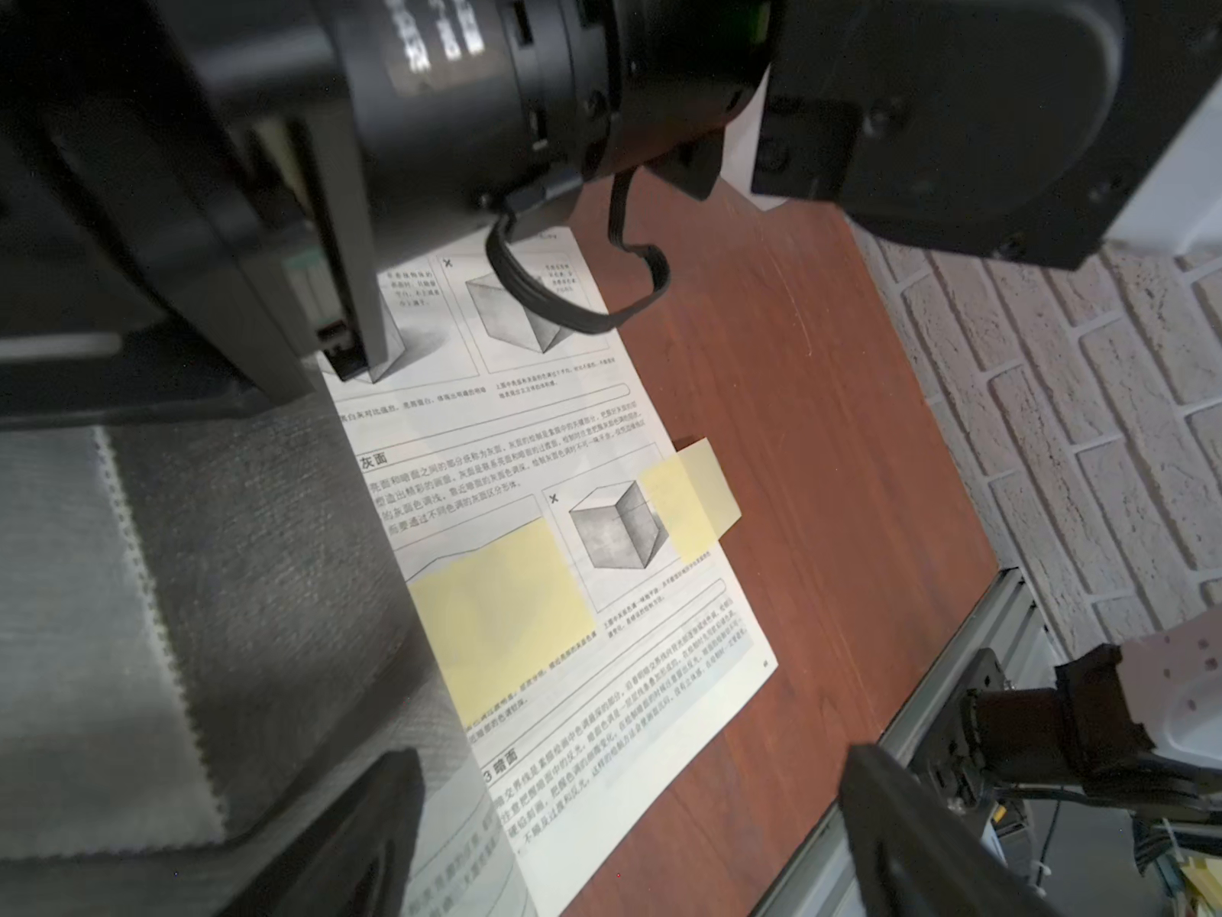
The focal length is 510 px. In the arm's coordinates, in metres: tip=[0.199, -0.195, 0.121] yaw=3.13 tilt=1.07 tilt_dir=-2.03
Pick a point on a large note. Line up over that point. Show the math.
Large note: at (505, 611)
Spot straight below the gripper: (435, 741)
Error right in the picture ≈ 0.021 m
Error up in the picture ≈ 0.042 m
Picture right, in the arm's axes = (cos(yaw), sin(yaw)) = (cos(3.13), sin(3.13)) = (-1.000, 0.012)
Picture up, in the arm's axes = (-sin(yaw), cos(yaw)) = (-0.012, -1.000)
Move = error right · picture right + error up · picture up = 0.021 · (-1.000, 0.012) + 0.042 · (-0.012, -1.000) = (-0.022, -0.042) m
Target = tip + move = (0.199, -0.195) + (-0.022, -0.042) = (0.177, -0.237) m
Distance to move = √((-0.022)² + (-0.042)²) = 0.047 m
Lined up before the move (within 0.02 m)? 0.047 ≥ 0.02, so no
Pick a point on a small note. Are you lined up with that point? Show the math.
Small note: at (693, 501)
Spot straight below the gripper: (435, 741)
Error right in the picture ≈ 0.123 m
Error up in the picture ≈ 0.110 m
Picture right, in the arm's axes = (cos(yaw), sin(yaw)) = (cos(3.13), sin(3.13)) = (-1.000, 0.012)
Picture up, in the arm's axes = (-sin(yaw), cos(yaw)) = (-0.012, -1.000)
Move = error right · picture right + error up · picture up = 0.123 · (-1.000, 0.012) + 0.110 · (-0.012, -1.000) = (-0.124, -0.109) m
Target = tip + move = (0.199, -0.195) + (-0.124, -0.109) = (0.075, -0.304) m
Distance to move = √((-0.124)² + (-0.109)²) = 0.165 m
Lined up (within 0.02 m)? 0.165 ≥ 0.02, so no
